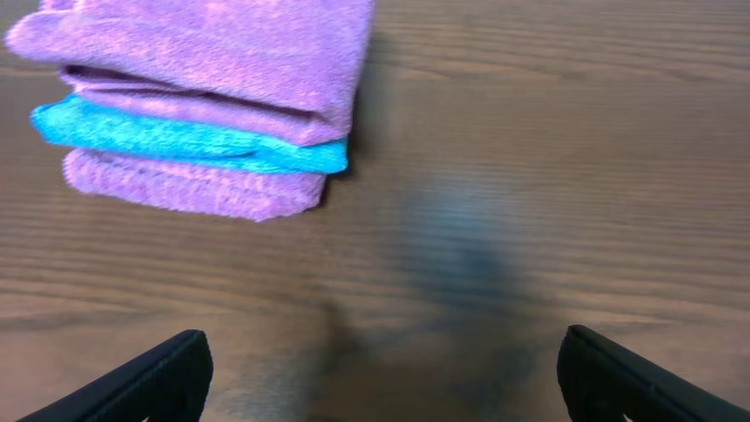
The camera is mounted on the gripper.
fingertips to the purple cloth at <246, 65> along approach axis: 103 mm
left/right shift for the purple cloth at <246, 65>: left by 56 mm
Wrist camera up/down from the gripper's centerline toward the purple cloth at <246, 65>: up
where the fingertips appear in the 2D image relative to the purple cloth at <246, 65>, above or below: below
